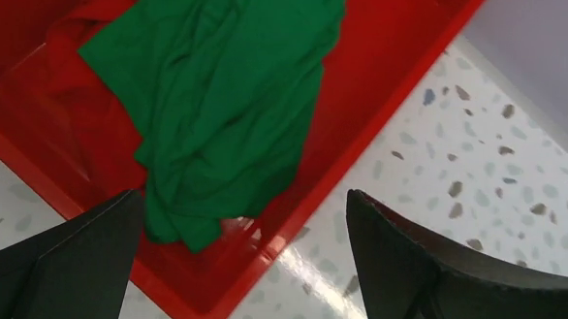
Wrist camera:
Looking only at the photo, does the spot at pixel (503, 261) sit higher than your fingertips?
no
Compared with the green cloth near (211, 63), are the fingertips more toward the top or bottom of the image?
bottom
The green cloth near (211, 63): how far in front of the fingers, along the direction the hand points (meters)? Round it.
0.17m
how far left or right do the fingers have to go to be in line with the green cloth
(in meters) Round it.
0.03m left
